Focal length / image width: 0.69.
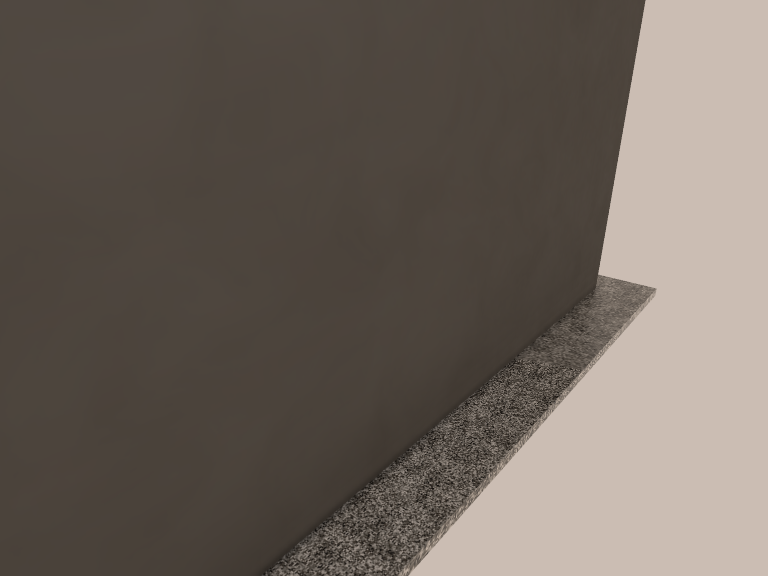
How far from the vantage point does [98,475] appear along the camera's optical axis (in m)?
1.02

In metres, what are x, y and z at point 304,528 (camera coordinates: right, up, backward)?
(-0.234, -0.708, -1.576)

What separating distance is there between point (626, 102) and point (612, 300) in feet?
3.61

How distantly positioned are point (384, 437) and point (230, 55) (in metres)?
1.26

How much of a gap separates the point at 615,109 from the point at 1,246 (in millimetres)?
2756

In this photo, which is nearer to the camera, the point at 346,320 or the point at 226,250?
the point at 226,250

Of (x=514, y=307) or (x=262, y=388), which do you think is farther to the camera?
(x=514, y=307)

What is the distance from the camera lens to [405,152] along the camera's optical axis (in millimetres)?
1491

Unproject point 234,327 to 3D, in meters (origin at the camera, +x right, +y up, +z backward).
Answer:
(-0.329, -0.087, -1.179)

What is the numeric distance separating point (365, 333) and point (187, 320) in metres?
0.59

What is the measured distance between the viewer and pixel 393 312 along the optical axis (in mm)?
1647

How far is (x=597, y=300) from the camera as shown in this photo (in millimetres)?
3136

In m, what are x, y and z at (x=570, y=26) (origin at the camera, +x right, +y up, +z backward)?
(0.729, 1.023, -2.093)

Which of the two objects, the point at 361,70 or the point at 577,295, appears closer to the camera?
the point at 361,70

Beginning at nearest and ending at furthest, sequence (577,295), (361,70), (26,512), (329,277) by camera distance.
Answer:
1. (26,512)
2. (361,70)
3. (329,277)
4. (577,295)

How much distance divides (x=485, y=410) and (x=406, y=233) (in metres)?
0.93

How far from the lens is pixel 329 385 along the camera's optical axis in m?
1.49

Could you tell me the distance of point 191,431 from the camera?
3.808 ft

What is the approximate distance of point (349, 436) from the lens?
1.63 meters

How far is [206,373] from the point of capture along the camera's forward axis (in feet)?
3.78

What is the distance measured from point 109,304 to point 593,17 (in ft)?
7.24

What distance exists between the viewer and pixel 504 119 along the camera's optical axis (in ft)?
6.16

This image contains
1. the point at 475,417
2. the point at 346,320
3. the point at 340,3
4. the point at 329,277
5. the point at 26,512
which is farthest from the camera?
the point at 475,417
